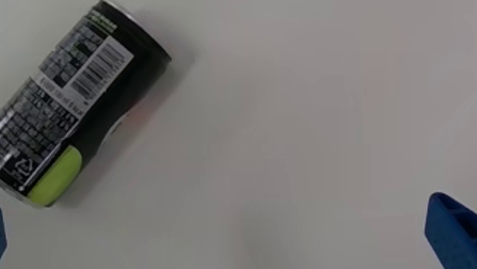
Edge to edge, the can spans 4.9 centimeters.
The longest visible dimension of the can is 10.2 centimeters.
